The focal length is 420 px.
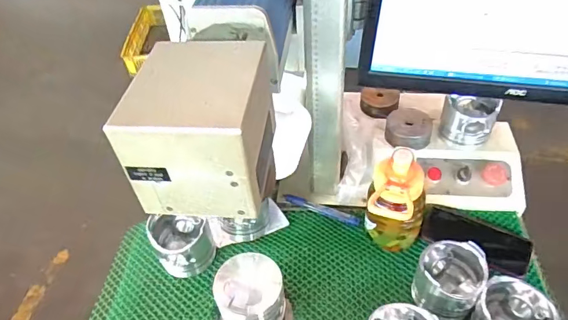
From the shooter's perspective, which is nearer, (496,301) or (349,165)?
(496,301)

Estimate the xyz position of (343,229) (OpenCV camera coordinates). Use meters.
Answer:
(0.102, 0.119, 0.724)

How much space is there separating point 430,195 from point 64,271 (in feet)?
4.47

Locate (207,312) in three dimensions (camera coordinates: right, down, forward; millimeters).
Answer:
(-114, 227, 627)

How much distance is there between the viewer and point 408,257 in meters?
0.69

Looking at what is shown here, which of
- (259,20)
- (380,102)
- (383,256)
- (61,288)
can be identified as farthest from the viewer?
(61,288)

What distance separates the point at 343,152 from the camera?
0.81m

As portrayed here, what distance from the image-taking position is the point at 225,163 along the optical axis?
29.5 cm

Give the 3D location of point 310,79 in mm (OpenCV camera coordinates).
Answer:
(39, -117, 618)

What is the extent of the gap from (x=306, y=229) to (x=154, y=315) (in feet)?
0.91

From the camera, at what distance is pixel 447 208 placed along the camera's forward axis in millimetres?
754

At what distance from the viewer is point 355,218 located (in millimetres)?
737

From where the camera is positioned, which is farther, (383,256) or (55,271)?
(55,271)

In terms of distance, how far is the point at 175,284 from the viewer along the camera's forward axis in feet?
2.18

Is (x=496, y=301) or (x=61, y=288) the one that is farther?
(x=61, y=288)

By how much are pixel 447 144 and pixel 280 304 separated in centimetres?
44.3

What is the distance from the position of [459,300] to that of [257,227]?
332mm

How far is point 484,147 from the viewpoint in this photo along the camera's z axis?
2.552 ft

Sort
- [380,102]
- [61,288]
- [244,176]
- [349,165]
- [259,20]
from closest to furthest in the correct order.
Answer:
[244,176], [259,20], [349,165], [380,102], [61,288]

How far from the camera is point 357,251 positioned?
0.69 m

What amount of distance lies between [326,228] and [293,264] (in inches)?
3.59

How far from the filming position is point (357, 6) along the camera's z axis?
1.934 feet

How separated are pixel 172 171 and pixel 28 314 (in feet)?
4.83
